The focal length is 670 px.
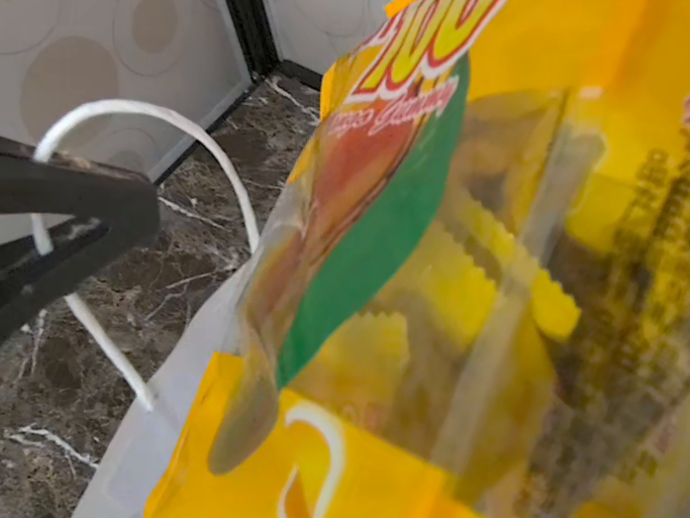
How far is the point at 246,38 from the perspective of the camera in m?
0.769

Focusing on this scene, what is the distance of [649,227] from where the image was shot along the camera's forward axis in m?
0.073

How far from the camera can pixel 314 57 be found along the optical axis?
0.759 metres

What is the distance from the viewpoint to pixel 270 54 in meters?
0.790

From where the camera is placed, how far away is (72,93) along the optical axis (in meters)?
0.637

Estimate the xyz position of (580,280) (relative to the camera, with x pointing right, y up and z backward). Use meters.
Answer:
(0.026, -0.002, -0.073)

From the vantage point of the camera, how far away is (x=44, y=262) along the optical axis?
195mm

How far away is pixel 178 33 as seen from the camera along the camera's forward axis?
2.332 feet

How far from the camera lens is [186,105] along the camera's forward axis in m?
0.761

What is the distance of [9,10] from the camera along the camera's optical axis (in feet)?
1.824
